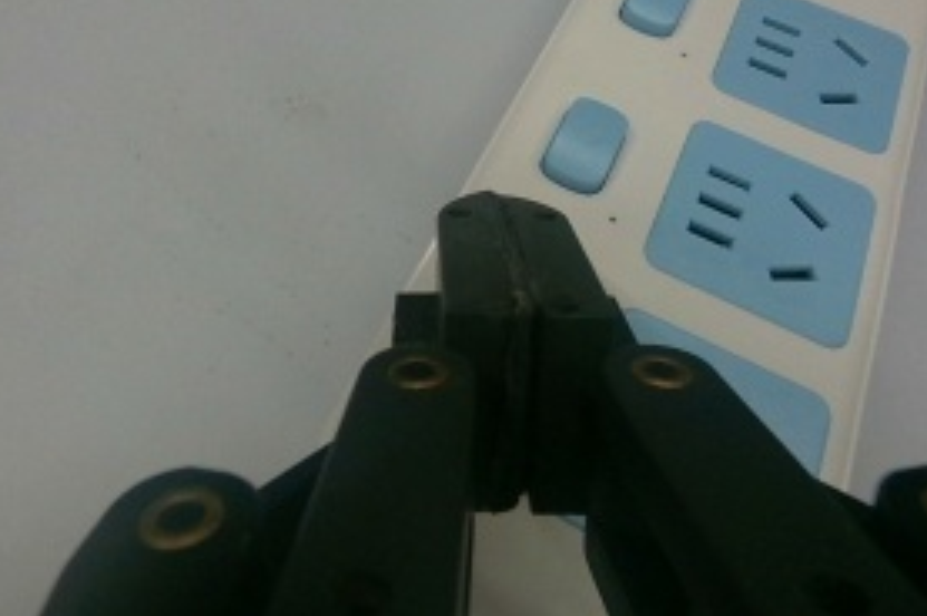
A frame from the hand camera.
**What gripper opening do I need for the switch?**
Around 1.2 cm.

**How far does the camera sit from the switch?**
Around 12.5 cm.

